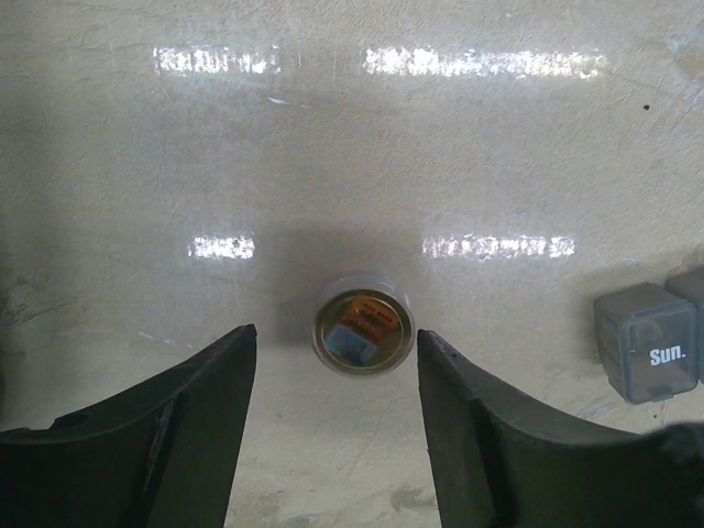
what depth is the surface at <285, 106> at
In centimeters, please. Leave out the unit.

14.5

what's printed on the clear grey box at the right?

White lettering reading "sun."

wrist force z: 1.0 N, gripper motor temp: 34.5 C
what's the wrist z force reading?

The wrist z force reads 1.0 N.

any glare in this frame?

Yes, bright streaks from overhead lights reflect off the glossy surface.

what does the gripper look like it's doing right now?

It looks lined up to grasp, or to have just released, the small round container between its fingers.

